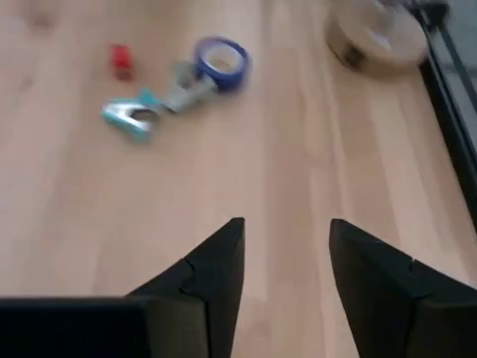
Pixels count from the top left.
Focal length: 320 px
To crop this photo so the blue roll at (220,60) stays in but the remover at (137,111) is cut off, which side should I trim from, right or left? Left.
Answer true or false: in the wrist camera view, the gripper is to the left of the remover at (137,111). False.
